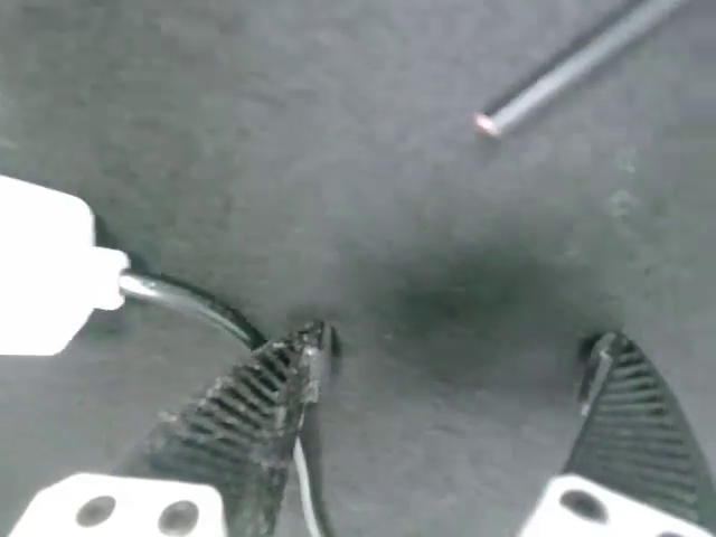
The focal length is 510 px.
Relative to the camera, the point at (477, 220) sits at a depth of 0.100 m.
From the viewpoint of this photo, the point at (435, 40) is 0.084 m away.
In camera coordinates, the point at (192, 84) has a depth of 0.091 m.
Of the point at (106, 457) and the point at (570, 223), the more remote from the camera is the point at (106, 457).
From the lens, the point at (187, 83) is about 0.091 m away.
